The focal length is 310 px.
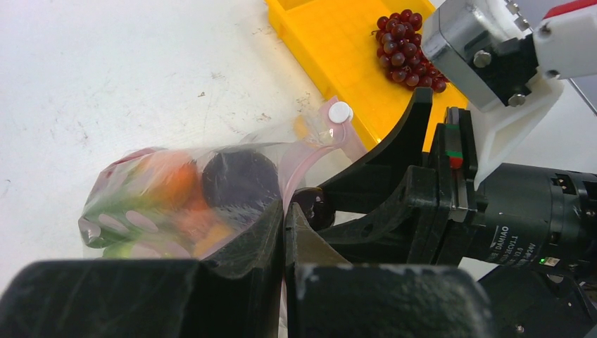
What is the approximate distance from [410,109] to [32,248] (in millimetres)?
427

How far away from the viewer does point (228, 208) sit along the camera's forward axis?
25.6 cm

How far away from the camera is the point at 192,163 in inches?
10.66

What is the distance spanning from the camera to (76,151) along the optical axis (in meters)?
0.388

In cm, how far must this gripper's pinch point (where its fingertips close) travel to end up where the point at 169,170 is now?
15.8

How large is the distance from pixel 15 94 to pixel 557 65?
21.56 inches

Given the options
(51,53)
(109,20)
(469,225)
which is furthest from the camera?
(109,20)

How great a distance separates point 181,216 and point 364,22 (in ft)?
1.529

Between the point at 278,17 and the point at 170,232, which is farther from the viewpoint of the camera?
the point at 278,17

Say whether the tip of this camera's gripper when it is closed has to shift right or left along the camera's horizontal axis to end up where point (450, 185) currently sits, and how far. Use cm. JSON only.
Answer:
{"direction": "right", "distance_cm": 6.7}

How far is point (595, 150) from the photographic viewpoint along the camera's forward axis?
0.545 m

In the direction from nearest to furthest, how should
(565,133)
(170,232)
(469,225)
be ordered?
(469,225) < (170,232) < (565,133)

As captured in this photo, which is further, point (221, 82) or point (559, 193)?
point (221, 82)

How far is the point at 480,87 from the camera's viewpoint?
0.368ft

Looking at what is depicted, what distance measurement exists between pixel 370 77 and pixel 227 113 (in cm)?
24.2

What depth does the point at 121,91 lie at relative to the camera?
1.386 feet

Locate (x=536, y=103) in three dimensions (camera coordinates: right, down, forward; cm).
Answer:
(8.7, -2.5, 11.0)

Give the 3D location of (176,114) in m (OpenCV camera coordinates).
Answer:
(-0.169, -0.082, 0.427)

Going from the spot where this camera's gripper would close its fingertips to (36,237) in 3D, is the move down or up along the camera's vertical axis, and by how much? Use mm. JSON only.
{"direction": "down", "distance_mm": 59}

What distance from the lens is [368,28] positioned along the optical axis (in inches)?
21.06

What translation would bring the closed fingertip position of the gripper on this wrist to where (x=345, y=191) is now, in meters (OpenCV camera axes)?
(0.041, -0.003, 0.079)

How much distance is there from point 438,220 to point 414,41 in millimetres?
443

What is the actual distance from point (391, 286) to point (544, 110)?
0.119 m

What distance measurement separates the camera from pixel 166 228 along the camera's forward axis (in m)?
0.260

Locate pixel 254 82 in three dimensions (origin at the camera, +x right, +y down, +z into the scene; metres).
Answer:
(-0.065, -0.137, 0.464)

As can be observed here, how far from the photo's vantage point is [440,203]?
0.387 ft

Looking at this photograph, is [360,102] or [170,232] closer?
[170,232]
